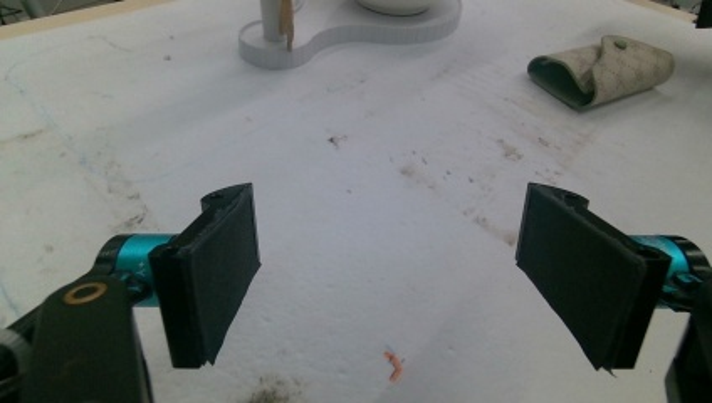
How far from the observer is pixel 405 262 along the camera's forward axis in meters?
0.177

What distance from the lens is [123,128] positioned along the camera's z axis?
22.1cm

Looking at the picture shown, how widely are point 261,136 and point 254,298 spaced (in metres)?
0.110

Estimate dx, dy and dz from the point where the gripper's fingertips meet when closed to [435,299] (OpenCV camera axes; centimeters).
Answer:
(2.6, 3.7, 5.2)

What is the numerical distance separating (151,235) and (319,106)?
0.623 feet

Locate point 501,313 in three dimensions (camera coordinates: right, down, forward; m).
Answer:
(0.065, 0.050, 0.163)

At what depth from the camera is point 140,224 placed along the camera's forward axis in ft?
0.578

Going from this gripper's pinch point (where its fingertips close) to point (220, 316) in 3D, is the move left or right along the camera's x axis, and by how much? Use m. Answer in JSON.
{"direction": "left", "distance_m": 0.039}

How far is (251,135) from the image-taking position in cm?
22.9

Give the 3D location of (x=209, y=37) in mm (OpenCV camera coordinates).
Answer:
(-125, -139, 308)

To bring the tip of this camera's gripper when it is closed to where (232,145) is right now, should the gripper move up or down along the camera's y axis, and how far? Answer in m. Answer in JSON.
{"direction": "up", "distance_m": 0.042}

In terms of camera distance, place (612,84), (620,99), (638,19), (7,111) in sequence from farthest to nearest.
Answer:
(638,19) → (620,99) → (612,84) → (7,111)

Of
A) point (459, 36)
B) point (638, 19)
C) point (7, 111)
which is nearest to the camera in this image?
point (7, 111)

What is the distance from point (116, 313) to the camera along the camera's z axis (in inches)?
2.32

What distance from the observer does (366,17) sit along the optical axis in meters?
0.329

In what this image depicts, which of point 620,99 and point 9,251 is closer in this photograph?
point 9,251

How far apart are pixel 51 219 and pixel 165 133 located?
0.076m

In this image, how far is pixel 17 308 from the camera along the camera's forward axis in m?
0.144

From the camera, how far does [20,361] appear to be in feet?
0.190

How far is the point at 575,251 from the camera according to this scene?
0.083 m

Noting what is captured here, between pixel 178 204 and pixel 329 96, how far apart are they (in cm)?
13.2

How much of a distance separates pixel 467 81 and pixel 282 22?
6.06 inches

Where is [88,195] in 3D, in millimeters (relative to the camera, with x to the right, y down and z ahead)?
(-137, -3, 184)

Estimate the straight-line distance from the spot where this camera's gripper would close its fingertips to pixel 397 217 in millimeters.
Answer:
83

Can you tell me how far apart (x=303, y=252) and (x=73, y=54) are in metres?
0.249

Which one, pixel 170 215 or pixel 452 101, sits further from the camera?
pixel 452 101

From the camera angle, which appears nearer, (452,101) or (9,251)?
(9,251)
